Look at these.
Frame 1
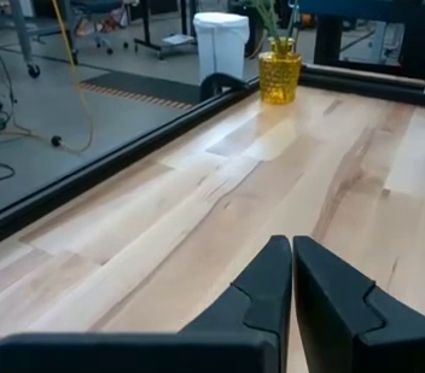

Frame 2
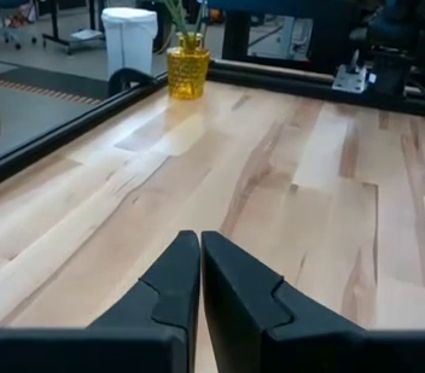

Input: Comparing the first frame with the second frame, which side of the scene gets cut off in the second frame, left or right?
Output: left
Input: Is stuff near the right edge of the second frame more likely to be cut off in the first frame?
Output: yes
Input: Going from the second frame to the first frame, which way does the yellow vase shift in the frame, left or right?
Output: right
